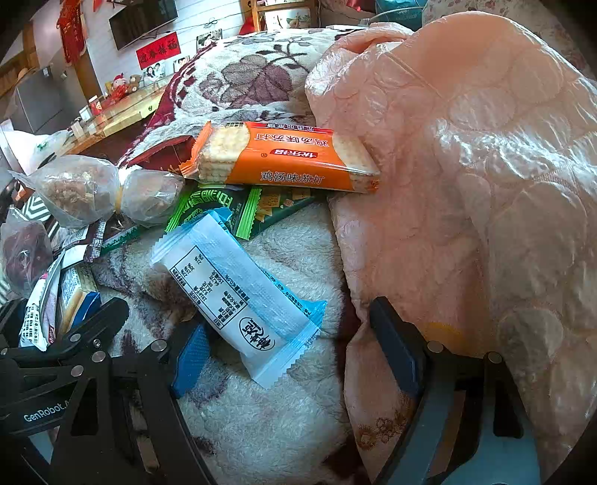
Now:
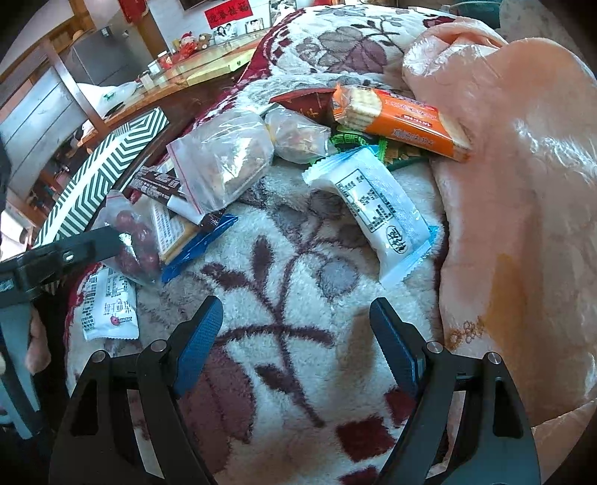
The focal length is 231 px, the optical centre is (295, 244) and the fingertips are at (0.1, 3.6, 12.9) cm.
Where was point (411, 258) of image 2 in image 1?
[289, 349]
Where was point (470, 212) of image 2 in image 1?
[381, 263]
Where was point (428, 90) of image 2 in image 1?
[327, 110]
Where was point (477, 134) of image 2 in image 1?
[387, 152]
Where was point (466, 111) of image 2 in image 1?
[371, 125]
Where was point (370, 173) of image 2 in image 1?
[212, 249]
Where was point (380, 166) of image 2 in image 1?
[225, 238]
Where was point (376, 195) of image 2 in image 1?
[221, 279]
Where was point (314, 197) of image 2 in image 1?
[169, 281]
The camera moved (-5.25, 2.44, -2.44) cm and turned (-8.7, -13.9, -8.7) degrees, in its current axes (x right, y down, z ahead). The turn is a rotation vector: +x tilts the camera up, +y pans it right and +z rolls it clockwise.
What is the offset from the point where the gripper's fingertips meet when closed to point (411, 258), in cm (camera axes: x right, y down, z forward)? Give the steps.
Same point in image 1: (289, 349)
Lens distortion: too large to triangulate
Estimated depth ≈ 11.9 cm
Right of the camera ≈ 6.6 cm
Down from the camera ≈ 0.8 cm
Offset = (right, down, depth) − fingertips = (6.6, 0.8, 11.9) − (0.1, 3.6, 12.9) = (6.5, -2.8, -1.0) cm
Between the fingers? no
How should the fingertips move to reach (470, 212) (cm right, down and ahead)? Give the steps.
Same point in image 1: (381, 263)
Lens distortion: too large to triangulate
Estimated depth ≈ 12.7 cm
Right of the camera ≈ 12.4 cm
Down from the camera ≈ -2.3 cm
Offset = (right, down, depth) − fingertips = (12.4, -2.3, 12.7) − (0.1, 3.6, 12.9) = (12.3, -5.9, -0.2) cm
Between the fingers? no
